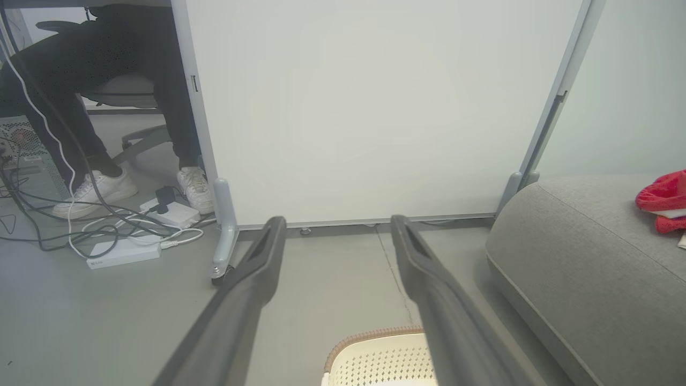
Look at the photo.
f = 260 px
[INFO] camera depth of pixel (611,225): 438 mm
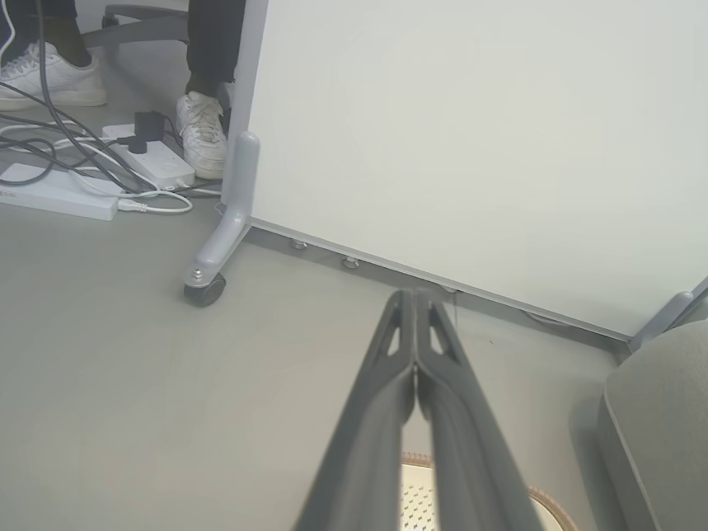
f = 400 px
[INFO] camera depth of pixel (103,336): 650 mm
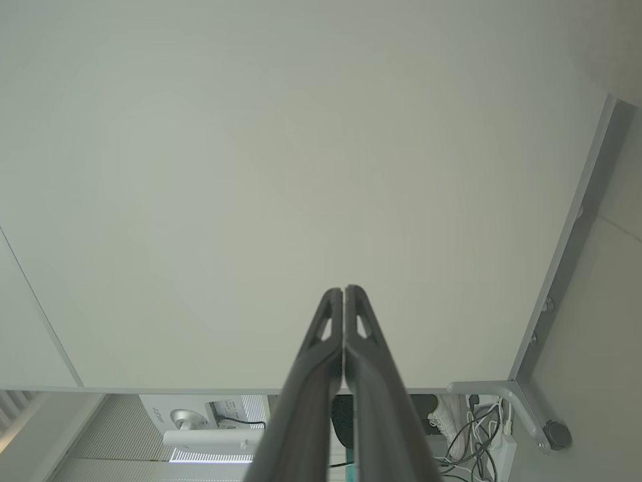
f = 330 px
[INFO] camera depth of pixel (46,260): 734 mm
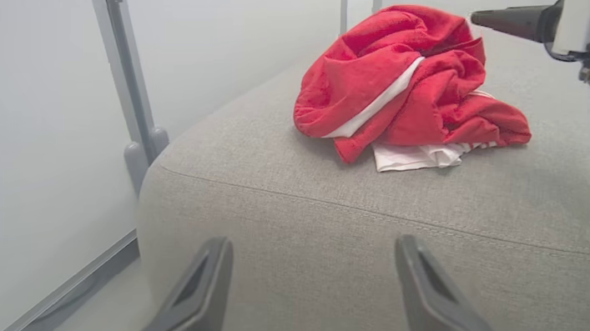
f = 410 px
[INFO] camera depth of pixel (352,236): 370 mm
